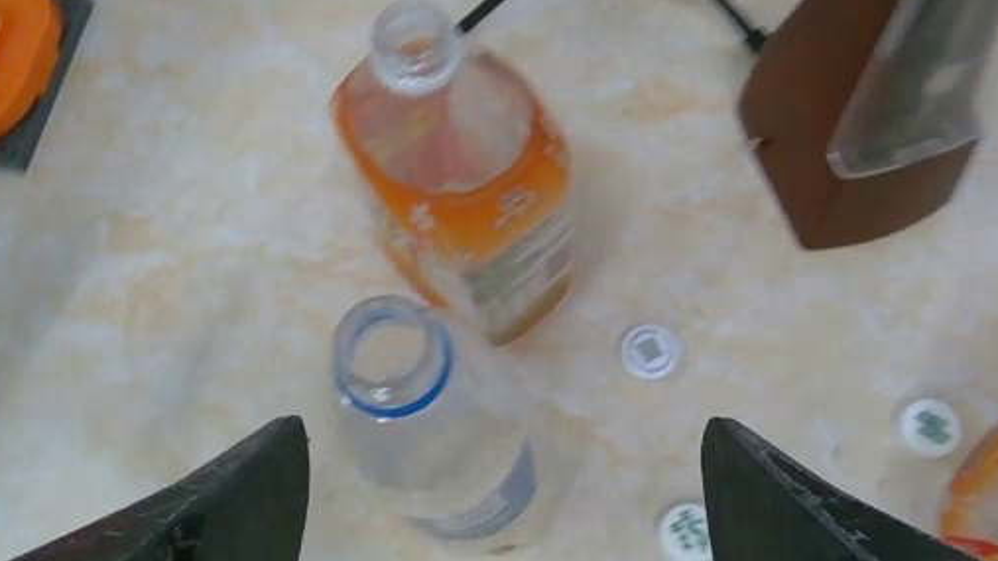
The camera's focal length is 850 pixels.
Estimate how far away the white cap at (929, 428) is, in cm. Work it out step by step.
True span ≈ 3.1 cm
Opposite edges: (898, 428), (961, 428)
Span in pixels = 961 - 898 = 63 px
Distance = focal length × true span / span in pixels = 850 × 3.1 / 63 = 41.8 cm
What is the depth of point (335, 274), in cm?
47.1
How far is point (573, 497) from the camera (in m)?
0.423
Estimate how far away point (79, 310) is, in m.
0.471
